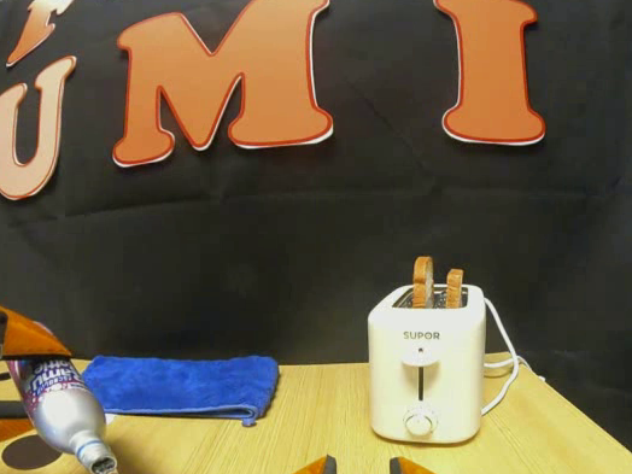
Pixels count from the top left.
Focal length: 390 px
**Question:** Is the toaster under 70 mm across?
**Answer:** no

**Question:** Along the horizontal axis of the image, is the toaster left or right of the blue towel at (142, 386)?
**Answer:** right

